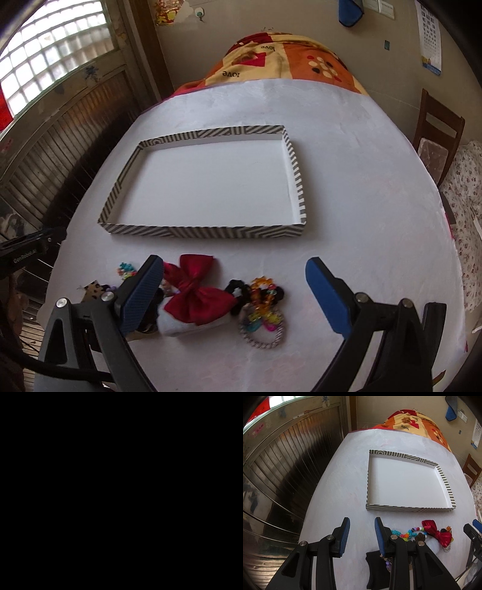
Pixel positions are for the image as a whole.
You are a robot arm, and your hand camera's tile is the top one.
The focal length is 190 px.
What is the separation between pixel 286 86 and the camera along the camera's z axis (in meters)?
0.404

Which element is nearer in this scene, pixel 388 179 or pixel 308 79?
pixel 388 179

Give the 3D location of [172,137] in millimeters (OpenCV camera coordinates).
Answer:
(-133, -152, 375)

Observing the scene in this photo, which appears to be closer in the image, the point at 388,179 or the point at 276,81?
the point at 388,179

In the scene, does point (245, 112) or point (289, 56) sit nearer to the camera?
point (245, 112)

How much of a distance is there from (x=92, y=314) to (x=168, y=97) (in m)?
0.962

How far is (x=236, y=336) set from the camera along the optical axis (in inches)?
6.98

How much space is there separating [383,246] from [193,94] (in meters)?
0.577

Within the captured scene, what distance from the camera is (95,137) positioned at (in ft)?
1.511

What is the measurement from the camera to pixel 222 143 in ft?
1.237

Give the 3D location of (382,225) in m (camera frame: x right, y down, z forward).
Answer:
(0.241, 0.032, 0.224)

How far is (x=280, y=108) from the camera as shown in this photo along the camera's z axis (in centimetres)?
39.8

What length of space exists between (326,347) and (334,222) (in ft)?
0.581

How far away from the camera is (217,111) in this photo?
43.2 cm

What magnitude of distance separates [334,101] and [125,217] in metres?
0.562

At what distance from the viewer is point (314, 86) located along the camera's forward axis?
0.392 metres

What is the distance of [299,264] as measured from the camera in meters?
0.218
